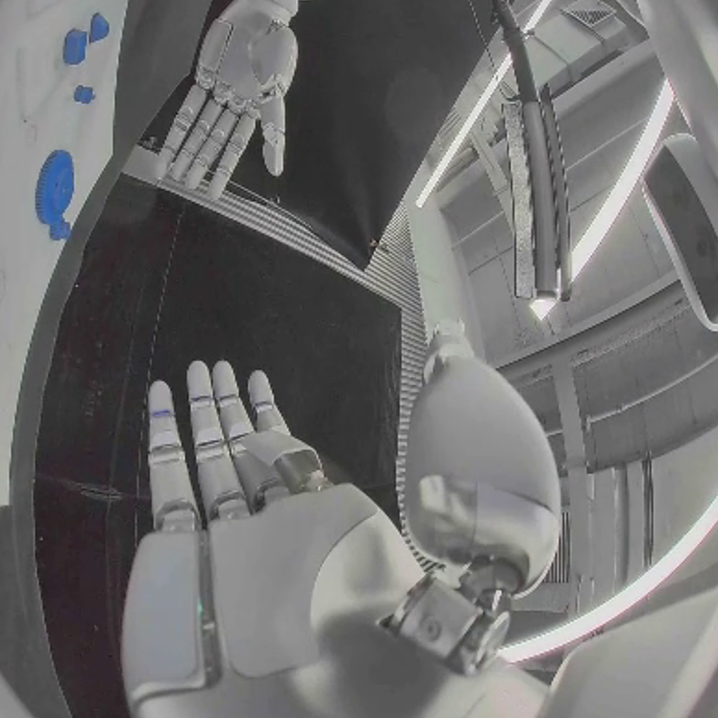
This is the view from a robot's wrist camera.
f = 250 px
point (237, 346) depth from viewpoint (millimetres): 789
depth separation point (241, 278) to point (378, 354) (millimetres): 394
which farther point (152, 204) or point (382, 337): point (382, 337)
point (163, 219) depth (from camera) (millimetres): 666
point (222, 332) range from camera (millimetres): 761
range point (152, 204) to point (241, 278) (millimetres): 423
